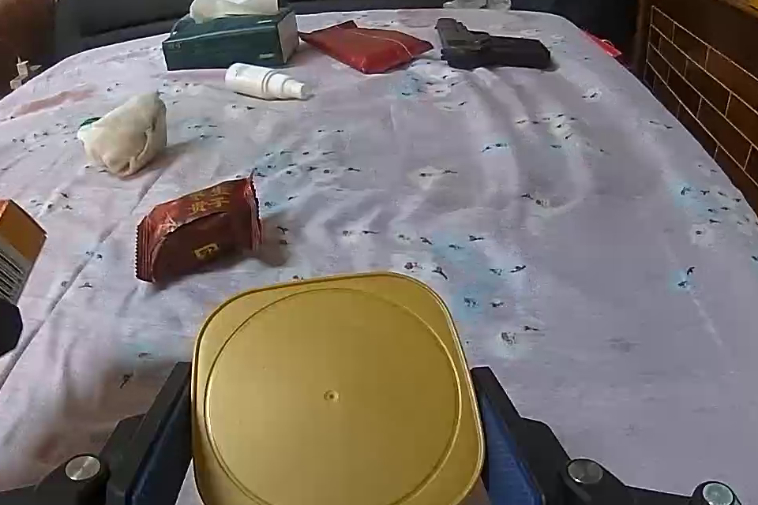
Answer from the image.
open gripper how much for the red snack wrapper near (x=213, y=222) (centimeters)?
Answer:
3.8 cm.
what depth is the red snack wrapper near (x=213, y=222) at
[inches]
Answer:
9.4 in.
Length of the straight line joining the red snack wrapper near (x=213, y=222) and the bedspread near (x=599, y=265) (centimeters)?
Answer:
19.7 cm.
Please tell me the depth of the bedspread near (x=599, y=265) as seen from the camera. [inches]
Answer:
8.6 in.
